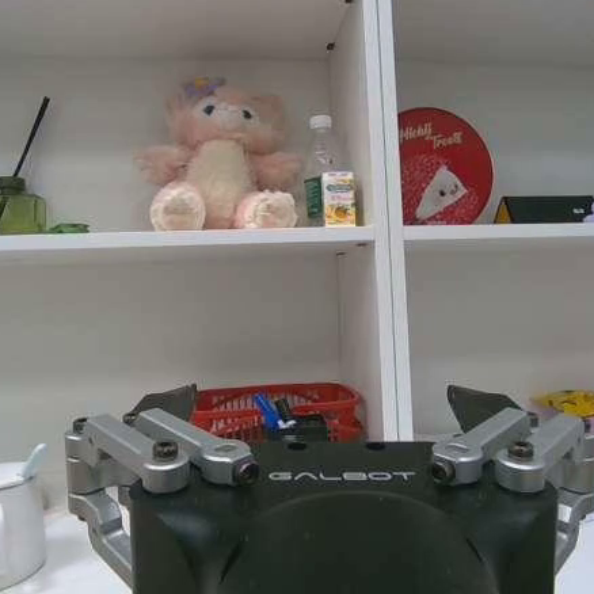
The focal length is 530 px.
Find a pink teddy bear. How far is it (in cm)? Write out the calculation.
Pixel: (227, 178)
Opposite edges: (137, 156), (285, 152)
Apparent span = √((285 - 137)² + (156 - 152)²) = 148 px
Physical span ≈ 21.2 cm
Distance = focal length · physical span / apparent span = 530 · 21.2 / 148 = 75.9 cm
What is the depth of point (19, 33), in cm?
75.5
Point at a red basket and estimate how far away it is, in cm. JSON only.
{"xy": [227, 412], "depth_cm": 67.2}
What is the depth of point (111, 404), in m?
0.824
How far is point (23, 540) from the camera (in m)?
0.489
